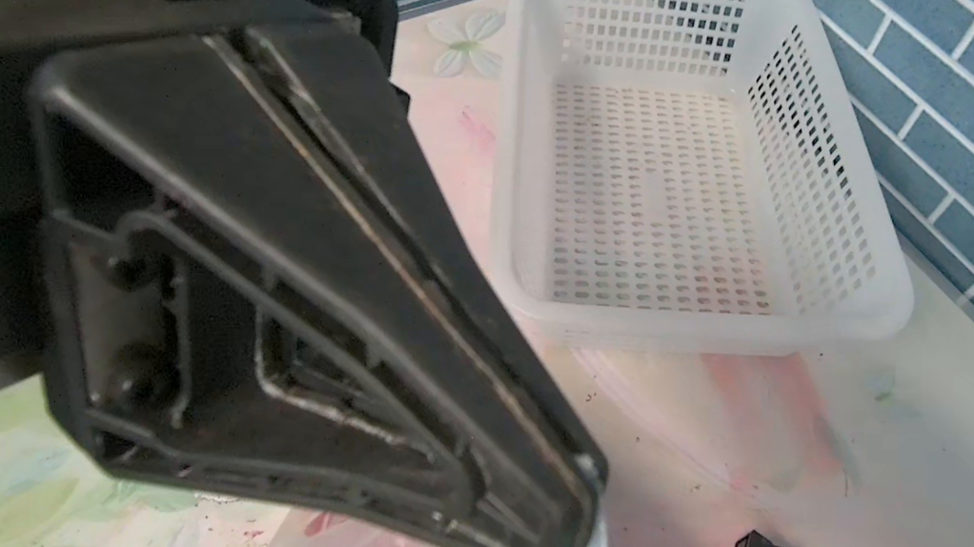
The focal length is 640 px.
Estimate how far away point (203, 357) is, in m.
0.10
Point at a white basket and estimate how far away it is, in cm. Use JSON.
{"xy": [690, 221], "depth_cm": 55.3}
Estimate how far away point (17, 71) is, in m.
0.08
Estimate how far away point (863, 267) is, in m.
0.44
